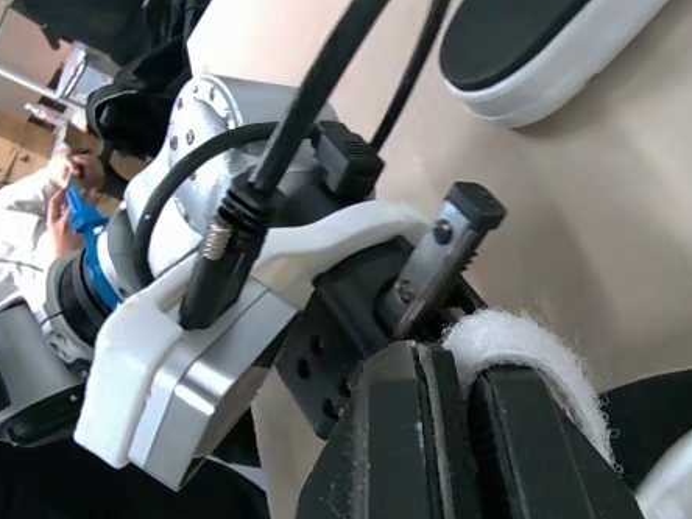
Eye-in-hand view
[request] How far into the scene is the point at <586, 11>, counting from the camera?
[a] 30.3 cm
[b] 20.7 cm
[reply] [b] 20.7 cm
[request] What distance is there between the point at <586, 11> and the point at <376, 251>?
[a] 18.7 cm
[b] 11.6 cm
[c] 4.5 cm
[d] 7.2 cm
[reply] [b] 11.6 cm
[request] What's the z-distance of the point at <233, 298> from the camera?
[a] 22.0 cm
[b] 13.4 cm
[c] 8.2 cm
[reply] [b] 13.4 cm
